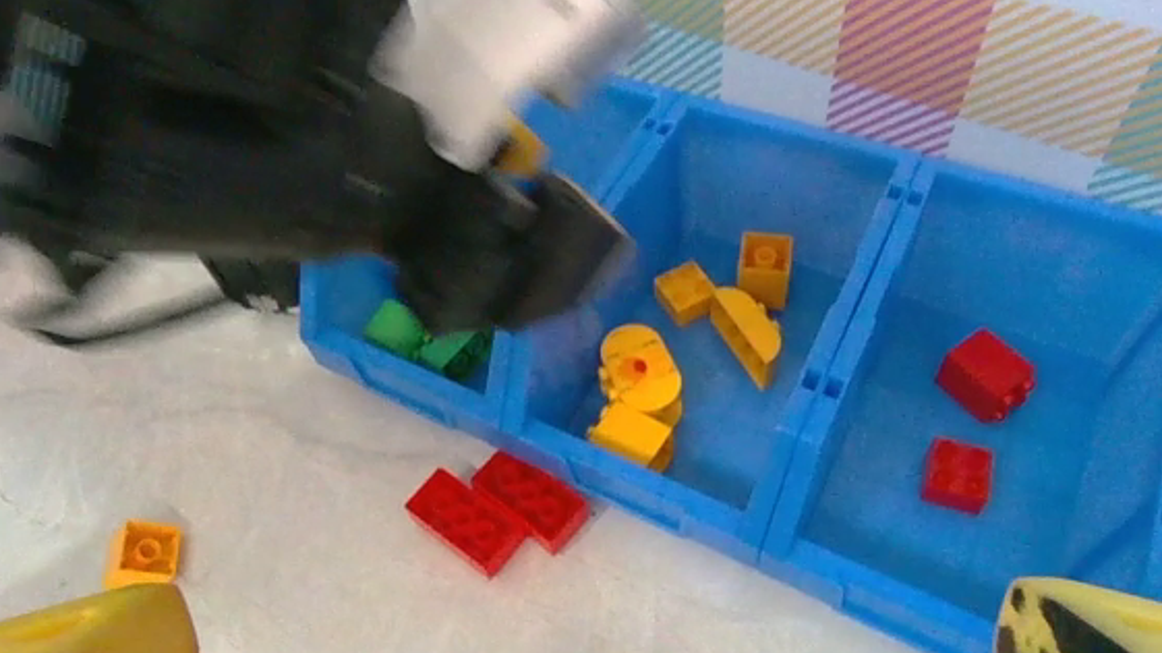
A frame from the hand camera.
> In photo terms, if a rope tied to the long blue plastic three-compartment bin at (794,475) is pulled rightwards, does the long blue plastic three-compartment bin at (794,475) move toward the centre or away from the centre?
Away from the centre.
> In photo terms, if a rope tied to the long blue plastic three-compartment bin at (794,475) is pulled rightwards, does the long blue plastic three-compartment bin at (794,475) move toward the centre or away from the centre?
Away from the centre.
